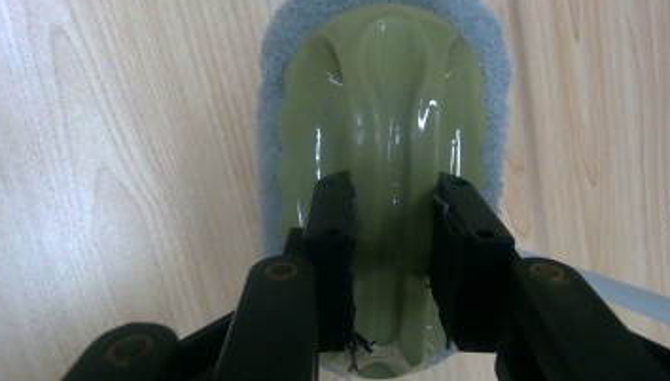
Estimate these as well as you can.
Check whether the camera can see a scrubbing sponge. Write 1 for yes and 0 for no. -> 1
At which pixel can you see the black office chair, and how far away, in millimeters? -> The camera can't see the black office chair from here.
